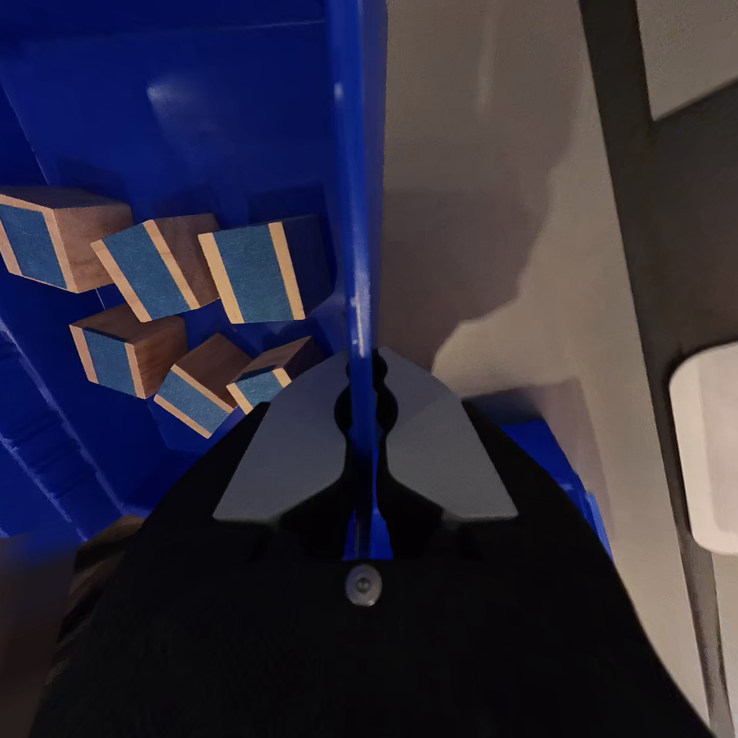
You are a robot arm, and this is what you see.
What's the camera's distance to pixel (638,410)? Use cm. I'd estimate 26.9 centimetres.
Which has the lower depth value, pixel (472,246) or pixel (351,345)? Pixel (351,345) is closest.
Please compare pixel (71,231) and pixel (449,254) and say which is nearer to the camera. Pixel (71,231) sits closer.
